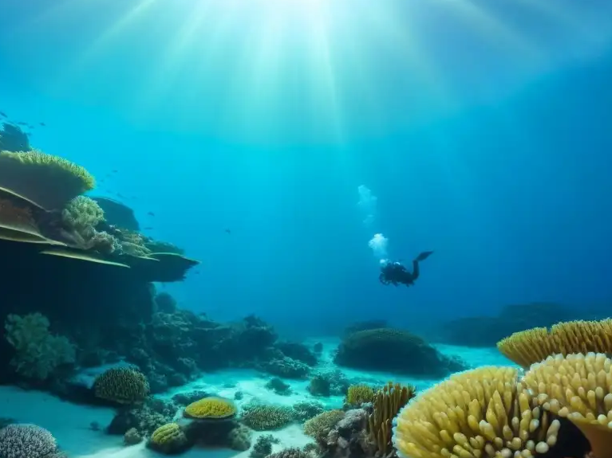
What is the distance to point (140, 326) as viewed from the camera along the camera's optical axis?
39.7 feet

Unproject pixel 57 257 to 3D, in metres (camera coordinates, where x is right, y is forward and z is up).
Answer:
(-5.98, 8.57, -0.71)

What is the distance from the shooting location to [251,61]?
142 feet

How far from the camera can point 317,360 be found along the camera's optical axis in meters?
18.8

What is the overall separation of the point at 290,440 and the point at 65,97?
52.6 meters

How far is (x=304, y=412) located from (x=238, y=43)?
3887 centimetres

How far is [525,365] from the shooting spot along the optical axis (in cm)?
375

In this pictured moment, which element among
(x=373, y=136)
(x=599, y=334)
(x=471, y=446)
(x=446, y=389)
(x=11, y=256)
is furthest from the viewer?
(x=373, y=136)

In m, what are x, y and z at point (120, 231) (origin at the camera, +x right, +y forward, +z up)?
(-5.80, 11.21, -0.10)

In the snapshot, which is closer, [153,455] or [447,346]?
[153,455]

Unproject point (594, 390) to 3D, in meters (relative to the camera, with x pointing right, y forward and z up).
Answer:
(1.72, 2.14, -0.97)

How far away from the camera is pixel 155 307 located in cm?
1371

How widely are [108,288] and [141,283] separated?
1543mm

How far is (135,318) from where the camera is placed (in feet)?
39.6

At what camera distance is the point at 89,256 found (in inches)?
334

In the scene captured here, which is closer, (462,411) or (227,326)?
(462,411)

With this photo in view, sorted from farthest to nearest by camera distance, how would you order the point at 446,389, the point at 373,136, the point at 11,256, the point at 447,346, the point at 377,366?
1. the point at 373,136
2. the point at 447,346
3. the point at 377,366
4. the point at 11,256
5. the point at 446,389

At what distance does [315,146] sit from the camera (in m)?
77.0

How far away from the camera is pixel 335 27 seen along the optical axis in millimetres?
34789

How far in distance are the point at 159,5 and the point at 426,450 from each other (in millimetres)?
36781

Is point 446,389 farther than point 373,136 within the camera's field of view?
No

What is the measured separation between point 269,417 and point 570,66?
48.9m

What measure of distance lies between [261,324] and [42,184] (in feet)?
41.5
